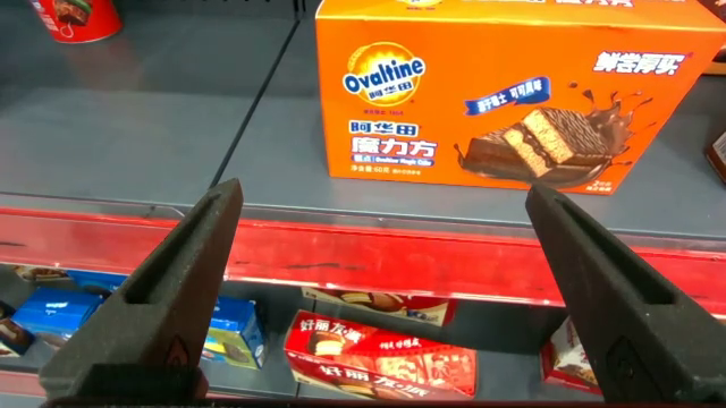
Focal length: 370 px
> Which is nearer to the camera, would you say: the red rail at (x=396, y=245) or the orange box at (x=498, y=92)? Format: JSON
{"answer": "orange box"}
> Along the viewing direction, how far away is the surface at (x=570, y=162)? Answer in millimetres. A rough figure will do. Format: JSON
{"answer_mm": 209}
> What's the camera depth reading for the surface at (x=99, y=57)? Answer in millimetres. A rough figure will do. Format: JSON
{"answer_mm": 357}
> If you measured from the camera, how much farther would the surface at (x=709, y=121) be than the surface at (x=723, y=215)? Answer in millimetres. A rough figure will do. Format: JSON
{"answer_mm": 60}
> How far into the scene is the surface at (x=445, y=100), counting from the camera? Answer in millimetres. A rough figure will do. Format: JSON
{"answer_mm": 191}
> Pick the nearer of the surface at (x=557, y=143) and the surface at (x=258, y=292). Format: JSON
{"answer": "surface at (x=557, y=143)"}
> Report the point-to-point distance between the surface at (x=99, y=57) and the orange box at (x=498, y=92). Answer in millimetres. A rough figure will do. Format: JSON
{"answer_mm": 376}
